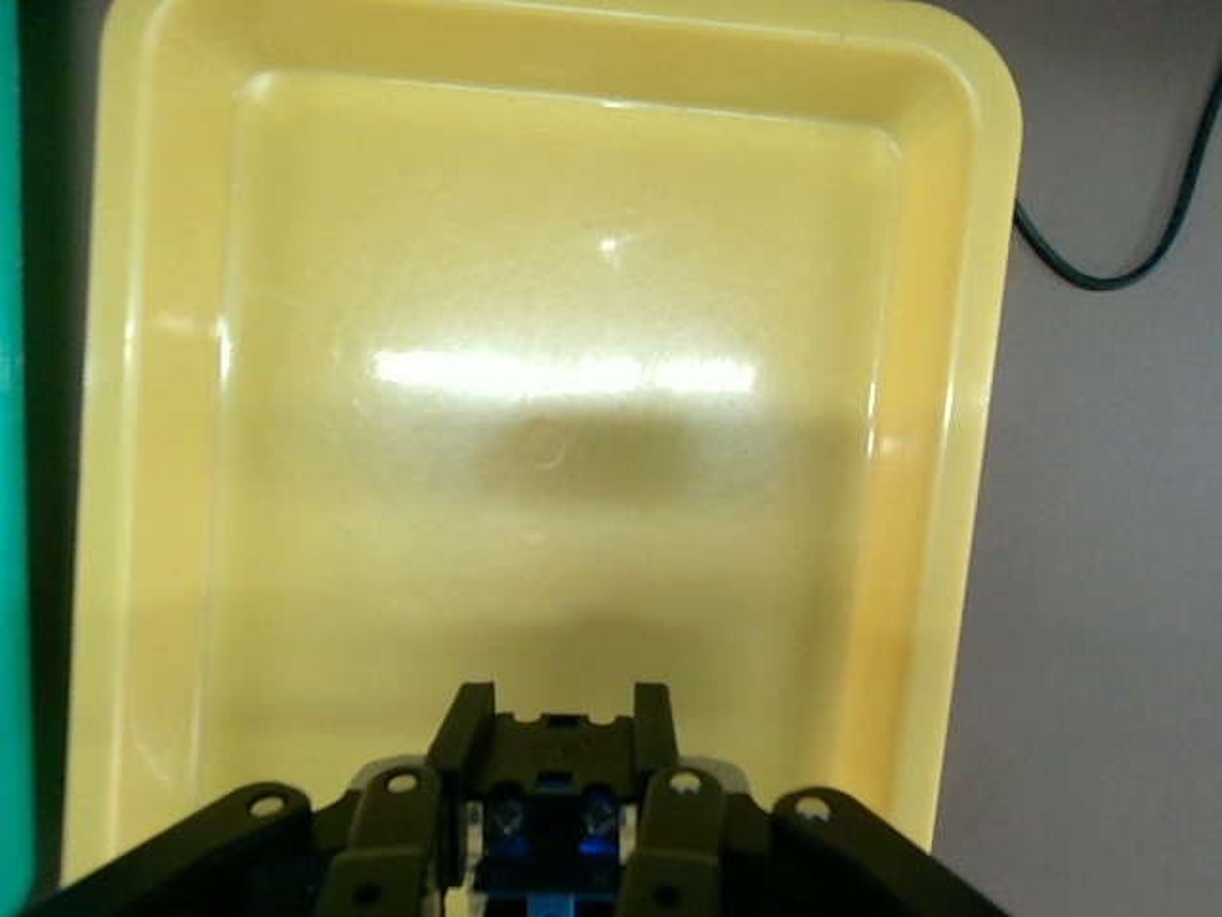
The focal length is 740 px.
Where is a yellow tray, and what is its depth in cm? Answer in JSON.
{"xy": [541, 342], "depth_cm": 24.1}
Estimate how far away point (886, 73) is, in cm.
21.7
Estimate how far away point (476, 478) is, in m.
0.24
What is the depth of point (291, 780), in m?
0.25
